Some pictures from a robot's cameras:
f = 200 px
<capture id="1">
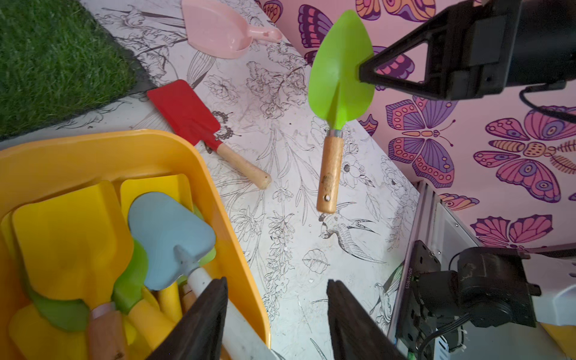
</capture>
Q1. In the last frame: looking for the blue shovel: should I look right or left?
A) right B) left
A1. B

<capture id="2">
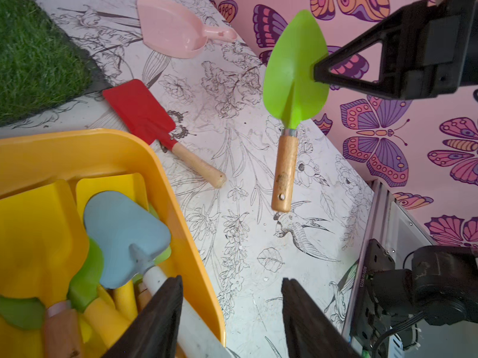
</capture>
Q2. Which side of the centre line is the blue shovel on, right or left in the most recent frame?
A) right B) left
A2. B

